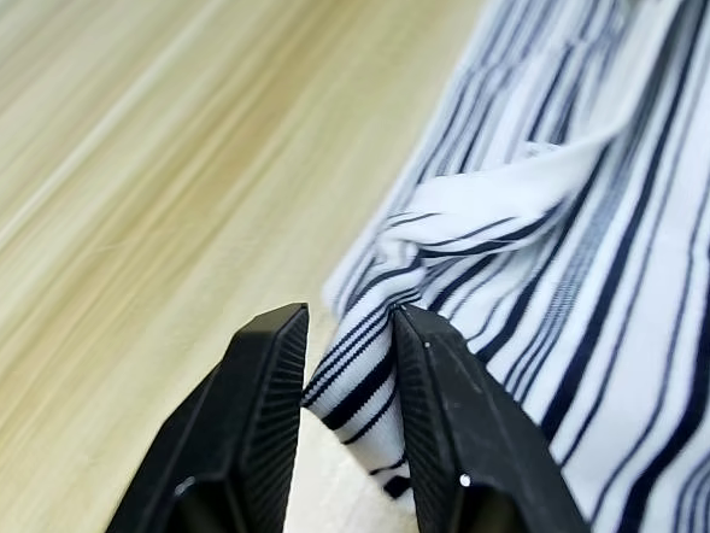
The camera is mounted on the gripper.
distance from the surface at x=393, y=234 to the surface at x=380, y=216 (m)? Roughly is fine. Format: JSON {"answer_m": 0.03}
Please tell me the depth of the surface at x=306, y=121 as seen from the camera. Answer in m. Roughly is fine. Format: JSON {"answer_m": 0.20}
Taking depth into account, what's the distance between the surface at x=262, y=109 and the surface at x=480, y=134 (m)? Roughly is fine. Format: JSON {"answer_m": 0.13}
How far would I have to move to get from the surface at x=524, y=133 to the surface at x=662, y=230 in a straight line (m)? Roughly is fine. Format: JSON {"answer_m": 0.06}
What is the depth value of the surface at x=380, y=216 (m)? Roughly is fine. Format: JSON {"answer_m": 0.15}
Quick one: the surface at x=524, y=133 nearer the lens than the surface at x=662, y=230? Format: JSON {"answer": false}
